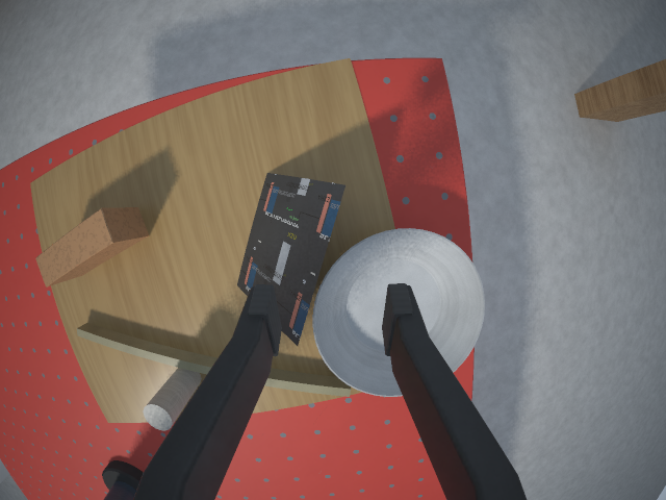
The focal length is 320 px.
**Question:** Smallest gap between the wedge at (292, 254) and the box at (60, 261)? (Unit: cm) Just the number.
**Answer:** 9.8

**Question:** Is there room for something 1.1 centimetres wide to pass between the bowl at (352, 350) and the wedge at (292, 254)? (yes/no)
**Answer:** no

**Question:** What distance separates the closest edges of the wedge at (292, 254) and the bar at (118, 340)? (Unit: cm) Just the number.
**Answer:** 6.9

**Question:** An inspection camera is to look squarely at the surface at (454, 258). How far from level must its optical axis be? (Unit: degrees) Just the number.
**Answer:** 38

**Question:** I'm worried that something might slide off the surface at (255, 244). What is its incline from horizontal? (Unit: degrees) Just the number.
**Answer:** 54

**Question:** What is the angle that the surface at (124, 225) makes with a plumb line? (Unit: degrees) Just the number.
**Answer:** 0

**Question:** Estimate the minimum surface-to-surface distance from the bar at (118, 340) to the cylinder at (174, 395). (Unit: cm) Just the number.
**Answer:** 0.6

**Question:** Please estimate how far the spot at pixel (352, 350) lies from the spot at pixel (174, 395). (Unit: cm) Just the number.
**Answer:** 16.5

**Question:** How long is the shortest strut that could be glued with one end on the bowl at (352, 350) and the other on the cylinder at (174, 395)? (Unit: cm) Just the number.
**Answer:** 13.3

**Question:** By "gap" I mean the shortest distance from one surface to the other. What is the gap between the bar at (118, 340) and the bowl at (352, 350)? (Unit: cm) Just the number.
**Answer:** 2.1

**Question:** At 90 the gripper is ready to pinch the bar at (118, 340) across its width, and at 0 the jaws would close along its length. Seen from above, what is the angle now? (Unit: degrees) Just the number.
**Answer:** 9

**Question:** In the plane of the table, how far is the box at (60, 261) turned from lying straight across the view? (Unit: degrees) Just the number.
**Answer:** 23

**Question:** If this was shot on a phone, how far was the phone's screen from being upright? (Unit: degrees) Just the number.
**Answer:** 82

